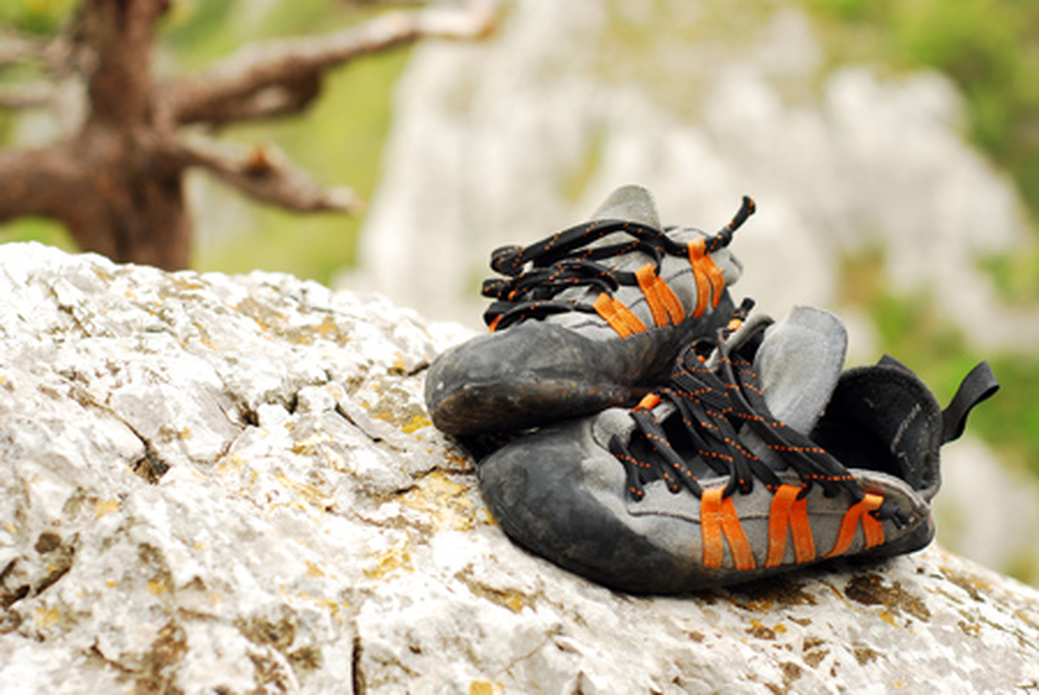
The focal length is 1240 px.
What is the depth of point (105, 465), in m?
0.557
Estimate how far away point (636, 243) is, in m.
0.694
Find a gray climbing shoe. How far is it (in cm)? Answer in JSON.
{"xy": [737, 465], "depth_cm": 60.1}
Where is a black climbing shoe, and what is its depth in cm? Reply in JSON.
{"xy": [585, 319], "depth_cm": 65.3}
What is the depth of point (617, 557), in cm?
57.8
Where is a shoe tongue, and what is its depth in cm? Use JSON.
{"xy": [802, 365], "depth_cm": 62.2}
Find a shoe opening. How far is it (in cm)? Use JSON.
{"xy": [885, 426], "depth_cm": 65.1}
